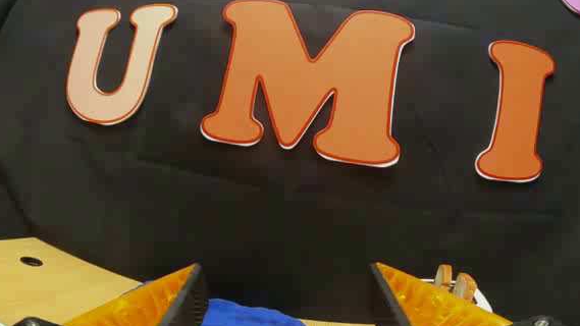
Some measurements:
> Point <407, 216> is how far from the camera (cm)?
Its depth is about 54.4 centimeters.
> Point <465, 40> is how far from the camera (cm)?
Its depth is about 52.4 centimeters.
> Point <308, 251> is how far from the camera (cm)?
Its depth is about 58.3 centimeters.
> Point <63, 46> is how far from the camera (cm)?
Its depth is about 66.5 centimeters.
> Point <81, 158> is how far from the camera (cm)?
Its depth is about 64.1 centimeters.
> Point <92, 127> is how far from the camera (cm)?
Its depth is about 63.9 centimeters.
